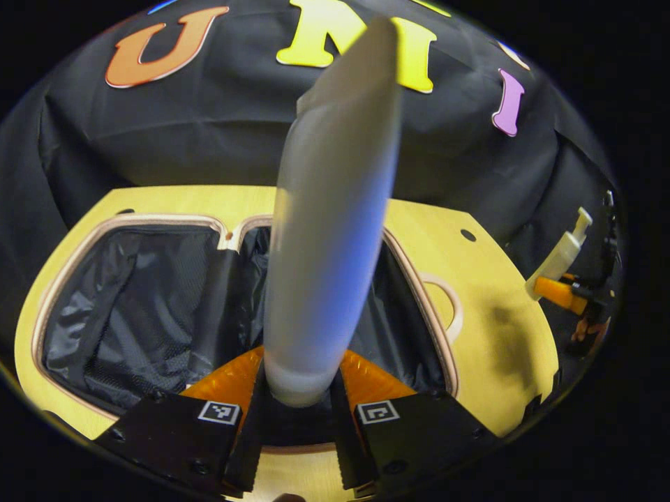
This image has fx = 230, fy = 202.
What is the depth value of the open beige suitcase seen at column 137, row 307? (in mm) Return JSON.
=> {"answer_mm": 157}
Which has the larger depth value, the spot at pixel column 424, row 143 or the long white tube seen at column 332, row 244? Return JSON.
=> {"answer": "spot at pixel column 424, row 143"}
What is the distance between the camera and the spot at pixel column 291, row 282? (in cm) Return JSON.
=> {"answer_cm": 8}
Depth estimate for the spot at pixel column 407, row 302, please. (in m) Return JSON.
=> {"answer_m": 0.24}
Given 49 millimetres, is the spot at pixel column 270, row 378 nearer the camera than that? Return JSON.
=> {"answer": false}
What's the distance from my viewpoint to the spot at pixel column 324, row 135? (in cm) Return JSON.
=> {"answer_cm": 6}
